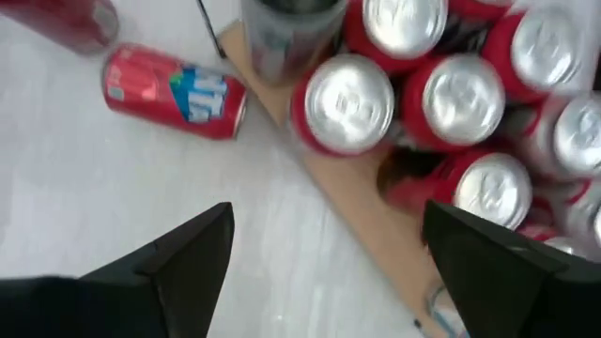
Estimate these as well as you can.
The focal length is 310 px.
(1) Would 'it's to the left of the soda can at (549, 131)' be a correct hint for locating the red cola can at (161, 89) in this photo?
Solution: Yes
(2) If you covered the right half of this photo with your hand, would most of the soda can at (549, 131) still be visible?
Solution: No
